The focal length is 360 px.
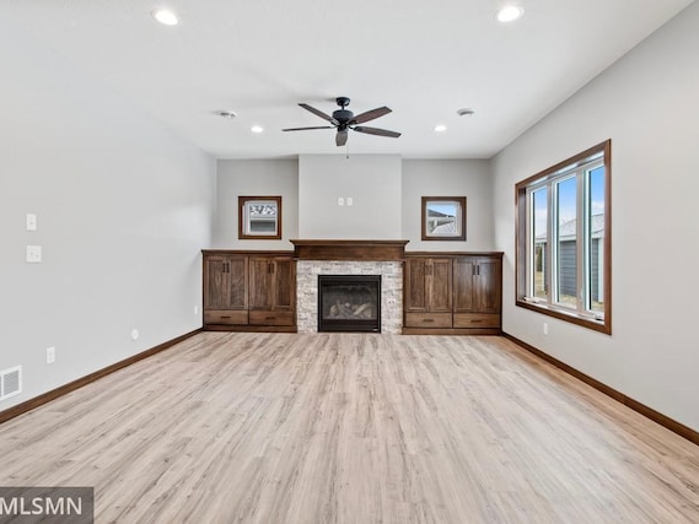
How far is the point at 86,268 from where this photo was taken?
3162 mm

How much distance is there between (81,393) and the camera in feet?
9.66

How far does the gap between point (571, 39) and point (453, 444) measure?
2.87 metres

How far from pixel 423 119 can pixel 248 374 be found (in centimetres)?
334

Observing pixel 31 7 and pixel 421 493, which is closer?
pixel 421 493

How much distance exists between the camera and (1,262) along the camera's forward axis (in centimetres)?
242

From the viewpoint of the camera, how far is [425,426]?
94.5 inches

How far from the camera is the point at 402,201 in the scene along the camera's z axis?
598cm

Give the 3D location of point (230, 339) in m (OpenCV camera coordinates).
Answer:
(-1.66, 1.08, 5.07)

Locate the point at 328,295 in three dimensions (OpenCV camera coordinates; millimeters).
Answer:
(-323, 513, 5628)

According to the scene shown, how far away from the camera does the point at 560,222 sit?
4.07m

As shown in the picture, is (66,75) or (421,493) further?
(66,75)

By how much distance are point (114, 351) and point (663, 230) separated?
463 cm

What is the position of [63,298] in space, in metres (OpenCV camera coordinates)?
(-2.29, 0.30, 2.91)

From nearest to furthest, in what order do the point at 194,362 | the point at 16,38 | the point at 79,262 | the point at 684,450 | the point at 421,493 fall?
the point at 421,493 → the point at 684,450 → the point at 16,38 → the point at 79,262 → the point at 194,362

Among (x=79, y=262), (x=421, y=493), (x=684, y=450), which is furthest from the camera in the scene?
(x=79, y=262)

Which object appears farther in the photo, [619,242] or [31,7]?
[619,242]

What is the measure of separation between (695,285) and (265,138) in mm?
4535

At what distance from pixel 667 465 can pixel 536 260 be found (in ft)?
10.00

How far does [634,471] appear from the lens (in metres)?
1.89

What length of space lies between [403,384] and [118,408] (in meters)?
2.24

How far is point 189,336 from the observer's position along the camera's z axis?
16.7 ft

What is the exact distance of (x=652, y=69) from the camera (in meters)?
2.52
